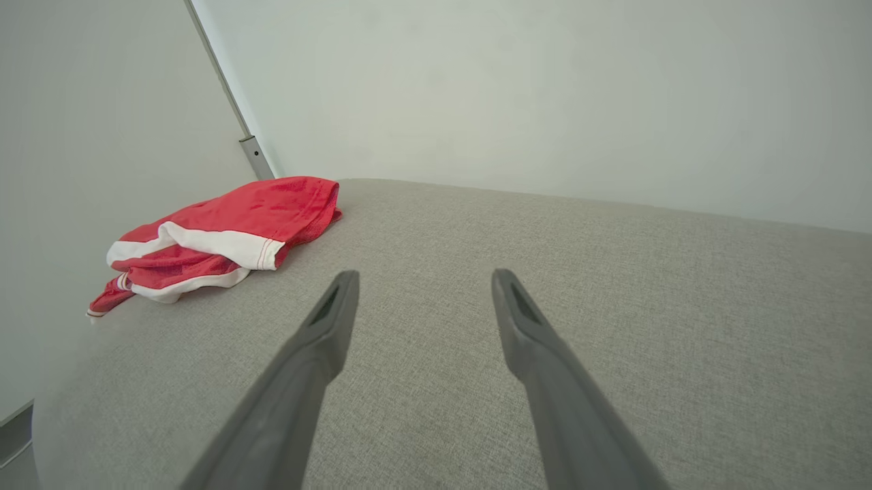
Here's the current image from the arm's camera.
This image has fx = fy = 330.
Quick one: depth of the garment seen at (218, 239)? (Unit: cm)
Close to 33.0 cm.
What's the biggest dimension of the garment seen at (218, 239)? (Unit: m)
Somewhere around 0.304 m.
